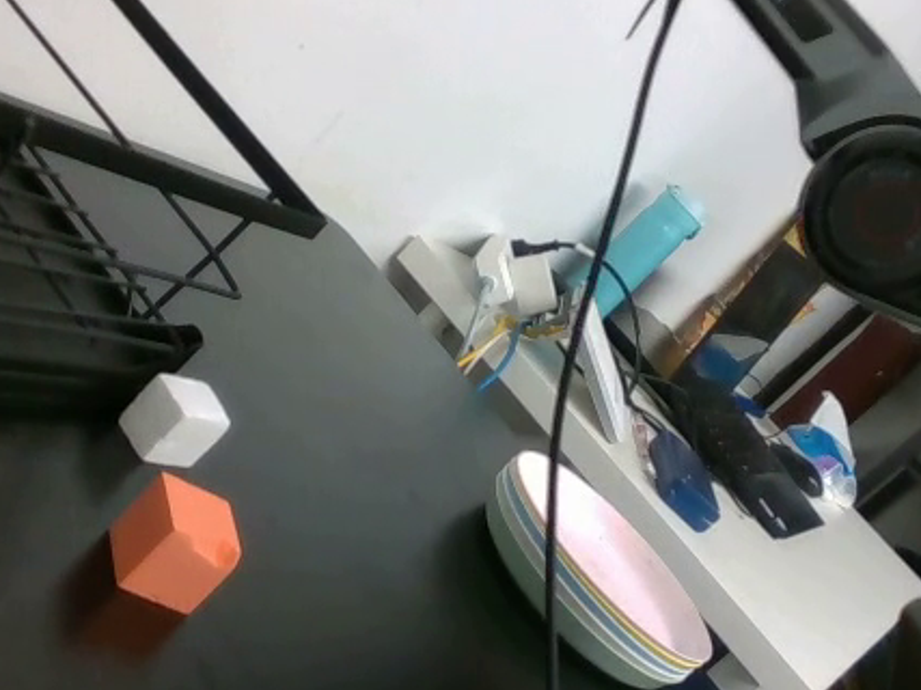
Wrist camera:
Suppose the left side of the image were blacked out. Would the orange block @ [175, 544] be hidden?
=> Yes.
After mirroring the image left-to-right, which would appear higher, the orange block @ [175, 544] or the white block @ [175, 419]?
=> The white block.
